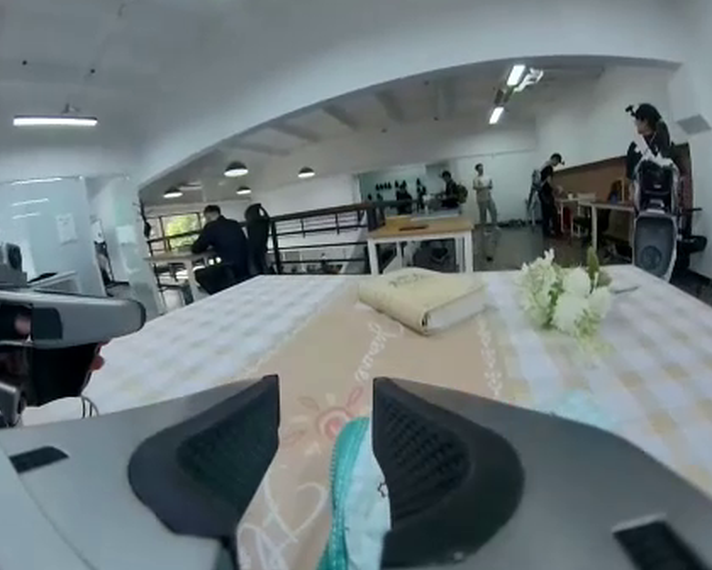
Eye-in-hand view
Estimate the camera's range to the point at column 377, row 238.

1.947 meters

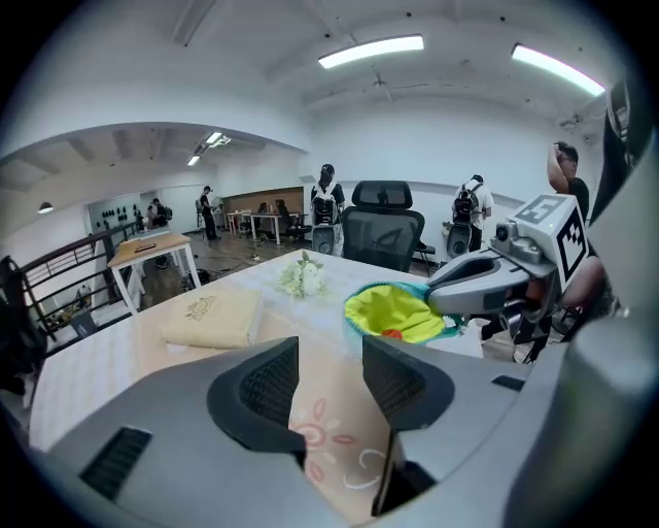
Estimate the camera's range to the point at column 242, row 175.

4.478 meters

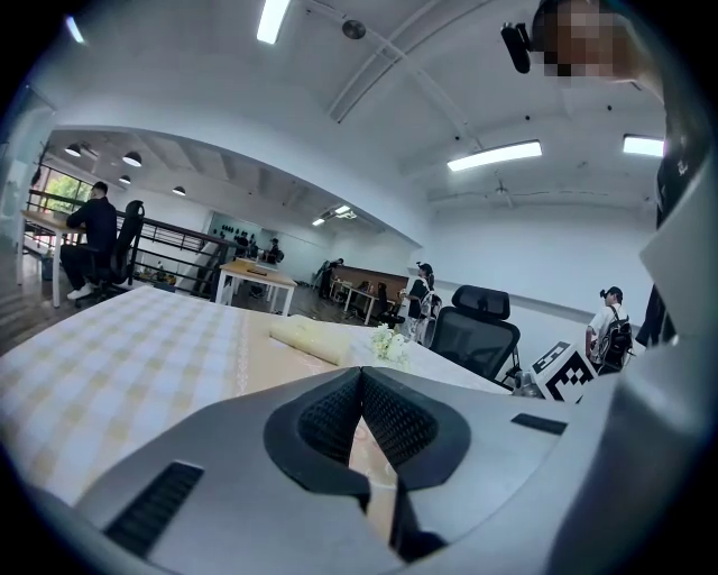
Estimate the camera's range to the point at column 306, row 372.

0.350 meters

